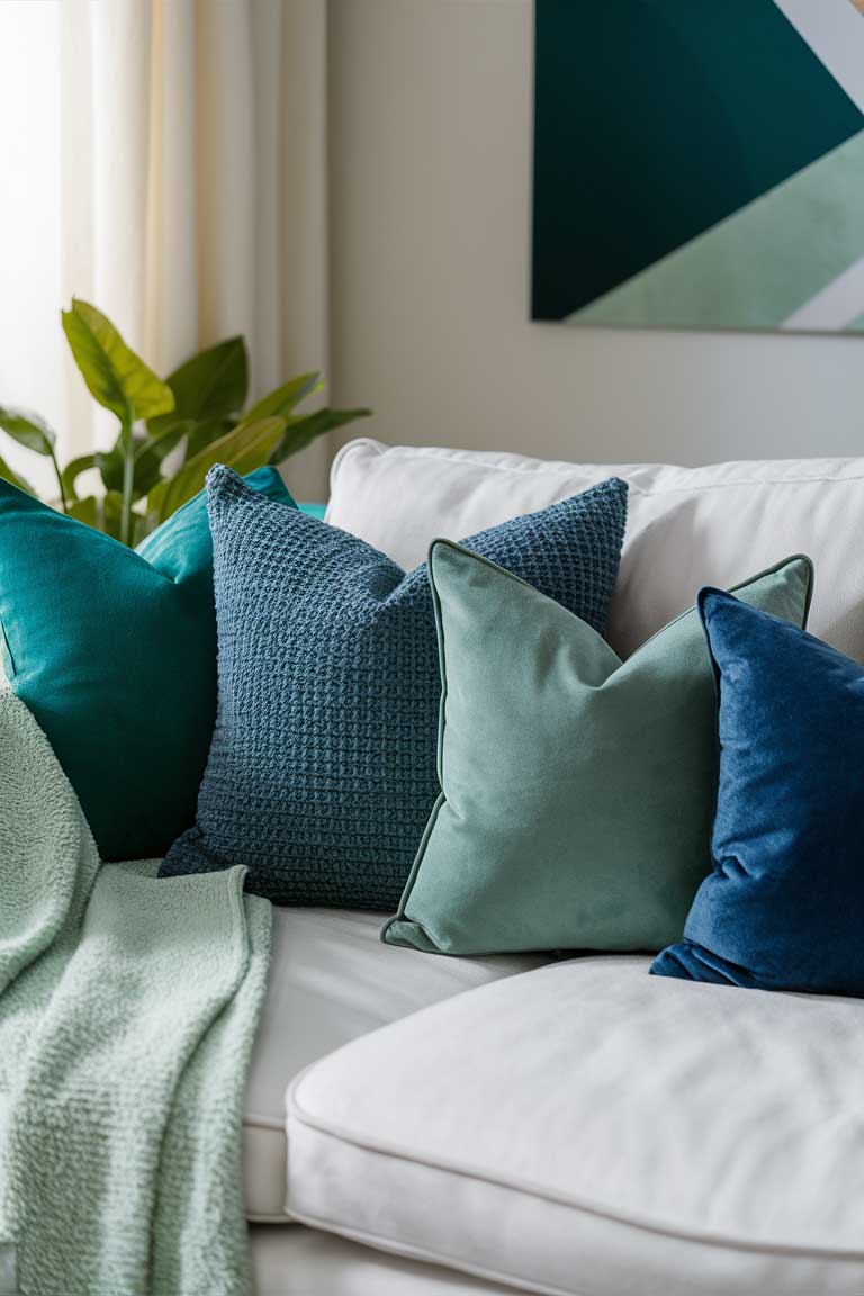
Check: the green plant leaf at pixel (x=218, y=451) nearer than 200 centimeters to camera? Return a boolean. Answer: False
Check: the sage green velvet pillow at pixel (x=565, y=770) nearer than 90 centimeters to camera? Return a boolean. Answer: False
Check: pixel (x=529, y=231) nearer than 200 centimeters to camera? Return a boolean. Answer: False
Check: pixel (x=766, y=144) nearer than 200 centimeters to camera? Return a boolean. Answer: False
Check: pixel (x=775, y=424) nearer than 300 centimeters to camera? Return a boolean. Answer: False
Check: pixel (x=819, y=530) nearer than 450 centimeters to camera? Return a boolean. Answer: True
